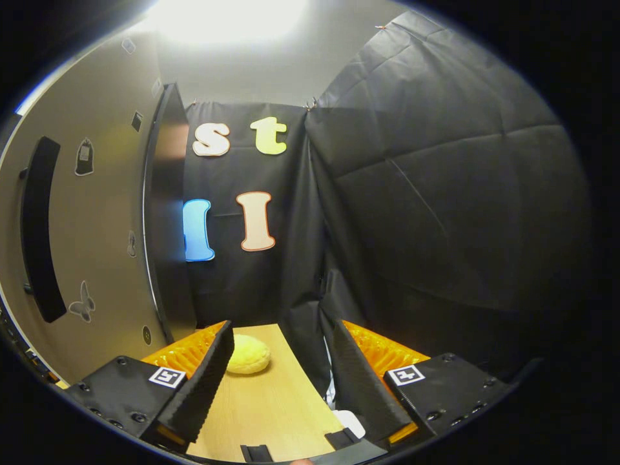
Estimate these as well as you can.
### Find the distance between the spot at pixel x=186, y=243 and the spot at pixel x=184, y=272.
[a] 14.6 inches
[b] 9.9 inches
[c] 31.7 inches
[d] 21.5 inches
b

### depth from camera for the spot at pixel x=184, y=272
[a] 12.3 inches
[b] 21.9 inches
[c] 39.0 inches
b

### Compare the depth of the spot at pixel x=444, y=275 and the spot at pixel x=228, y=231; which is closer to the camera?
[a] the spot at pixel x=444, y=275
[b] the spot at pixel x=228, y=231
a

### What's the length of the vector from the spot at pixel x=296, y=319 to the spot at pixel x=228, y=231?
[a] 8.2 inches
[b] 13.9 inches
[c] 23.8 inches
c

### How far back from the lens is the spot at pixel x=296, y=319?
[a] 20.9 inches
[b] 38.3 inches
[c] 70.2 inches
[d] 128.6 inches
b

